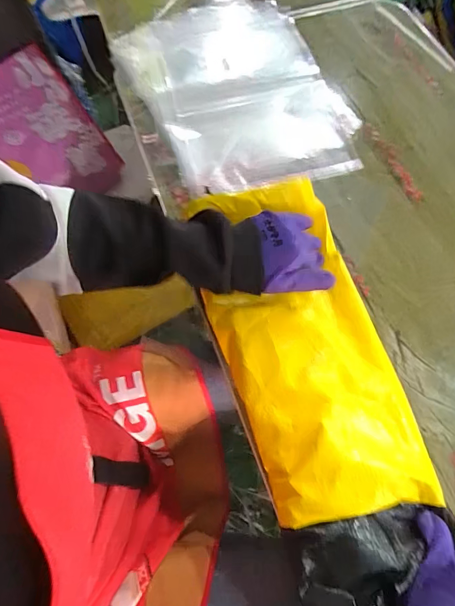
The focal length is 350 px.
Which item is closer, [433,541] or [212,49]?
[433,541]

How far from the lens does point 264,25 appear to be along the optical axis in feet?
2.301

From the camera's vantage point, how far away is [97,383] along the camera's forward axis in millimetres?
471

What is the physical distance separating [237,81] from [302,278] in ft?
1.500

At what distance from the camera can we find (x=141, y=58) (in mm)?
703

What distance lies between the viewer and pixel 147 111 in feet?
2.155

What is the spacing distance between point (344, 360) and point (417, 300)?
0.171 metres

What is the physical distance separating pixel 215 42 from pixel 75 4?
1.040 feet

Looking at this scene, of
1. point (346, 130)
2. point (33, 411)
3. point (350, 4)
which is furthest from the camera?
point (350, 4)

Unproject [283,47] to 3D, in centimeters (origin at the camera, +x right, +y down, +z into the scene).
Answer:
(10.7, -44.8, 68.8)

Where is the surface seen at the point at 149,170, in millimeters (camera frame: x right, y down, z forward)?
(-113, -193, 579)

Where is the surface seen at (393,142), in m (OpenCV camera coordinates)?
(0.280, -0.260, 0.596)

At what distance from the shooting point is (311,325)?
401 mm

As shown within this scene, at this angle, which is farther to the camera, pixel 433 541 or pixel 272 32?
pixel 272 32

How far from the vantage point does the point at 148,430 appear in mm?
469

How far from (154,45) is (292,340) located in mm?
624

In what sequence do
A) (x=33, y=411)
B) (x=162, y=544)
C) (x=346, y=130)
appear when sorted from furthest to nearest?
1. (x=346, y=130)
2. (x=162, y=544)
3. (x=33, y=411)

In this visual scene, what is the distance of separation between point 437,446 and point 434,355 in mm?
115

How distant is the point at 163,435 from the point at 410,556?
0.331 metres

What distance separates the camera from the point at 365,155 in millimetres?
582

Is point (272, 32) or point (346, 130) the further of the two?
point (272, 32)

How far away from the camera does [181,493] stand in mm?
531

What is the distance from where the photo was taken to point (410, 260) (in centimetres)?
49.3
